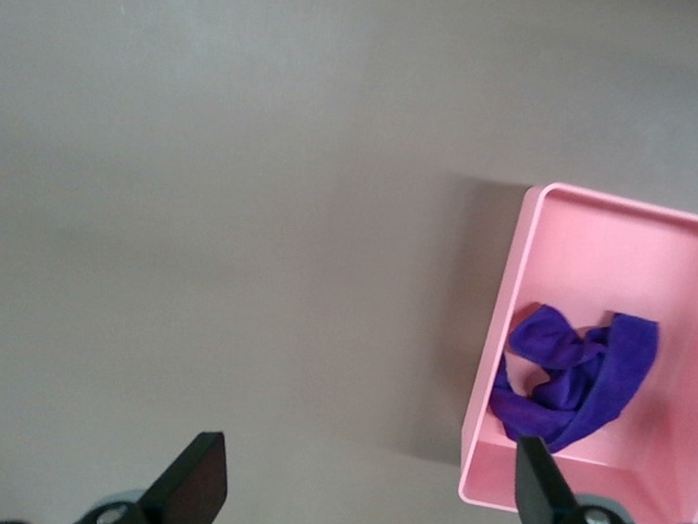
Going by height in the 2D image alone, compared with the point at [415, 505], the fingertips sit higher.
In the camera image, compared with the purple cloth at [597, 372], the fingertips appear lower.
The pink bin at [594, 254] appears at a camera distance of 527mm.
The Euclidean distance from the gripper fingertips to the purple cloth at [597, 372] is 410mm.
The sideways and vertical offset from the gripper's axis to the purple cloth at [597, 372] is 211mm right and 91mm down.
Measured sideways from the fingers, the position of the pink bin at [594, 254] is 212mm right.
